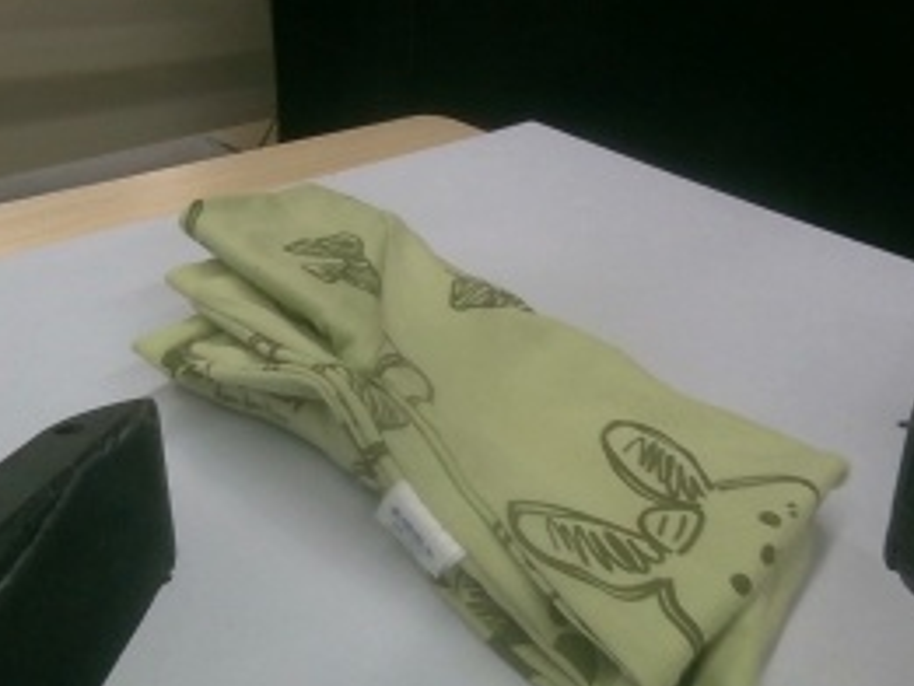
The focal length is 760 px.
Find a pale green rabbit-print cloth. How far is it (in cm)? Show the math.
Pixel: (621, 505)
Endpoints: (195, 310), (779, 628)
Span in pixels = sqrt((779 - 195)**2 + (628 - 310)**2) = 665 px
Real span ~ 20.3 cm
Distance from the camera = focal length * real span / span in pixels = 760 * 20.3 / 665 = 23.2 cm
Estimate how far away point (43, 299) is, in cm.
30.7
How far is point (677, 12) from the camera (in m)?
0.77
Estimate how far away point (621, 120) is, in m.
0.86
